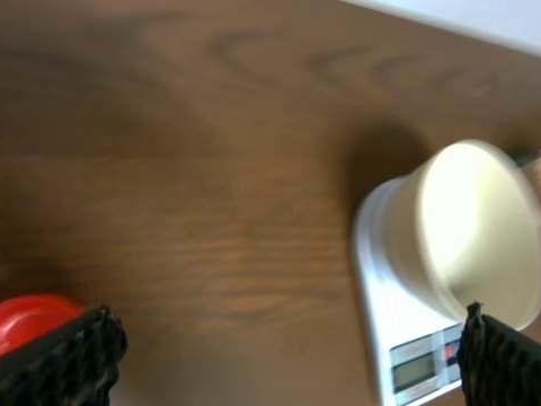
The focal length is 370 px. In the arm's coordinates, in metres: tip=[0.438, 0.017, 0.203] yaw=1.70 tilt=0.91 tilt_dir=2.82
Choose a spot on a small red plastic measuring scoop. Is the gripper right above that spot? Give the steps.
Small red plastic measuring scoop: at (17, 320)
Where the gripper would land: (154, 329)
Error right in the picture ≈ -0.080 m
Error up in the picture ≈ 0.004 m
Picture right, in the arm's axes = (cos(yaw), sin(yaw)) = (cos(1.70), sin(1.70)) = (-0.129, 0.992)
Picture up, in the arm's axes = (-sin(yaw), cos(yaw)) = (-0.992, -0.129)
Move = error right × picture right + error up × picture up = -0.080 × (-0.129, 0.992) + 0.004 × (-0.992, -0.129) = (0.006, -0.080) m
Target = tip + move = (0.438, 0.017) + (0.006, -0.080) = (0.444, -0.063) m
Distance to move = √(0.006² + (-0.080)²) = 0.080 m
Lined up (within 0.02 m)? 0.080 ≥ 0.02, so no
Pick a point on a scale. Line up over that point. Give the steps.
Scale: at (416, 334)
Where the gripper would land: (154, 329)
Error right in the picture ≈ 0.246 m
Error up in the picture ≈ -0.002 m
Picture right, in the arm's axes = (cos(yaw), sin(yaw)) = (cos(1.70), sin(1.70)) = (-0.129, 0.992)
Picture up, in the arm's axes = (-sin(yaw), cos(yaw)) = (-0.992, -0.129)
Move = error right × picture right + error up × picture up = 0.246 × (-0.129, 0.992) + (-0.002) × (-0.992, -0.129) = (-0.030, 0.244) m
Target = tip + move = (0.438, 0.017) + (-0.030, 0.244) = (0.408, 0.261) m
Distance to move = √((-0.030)² + 0.244²) = 0.246 m
Lined up to begin with (within 0.02 m)? 0.246 ≥ 0.02, so no
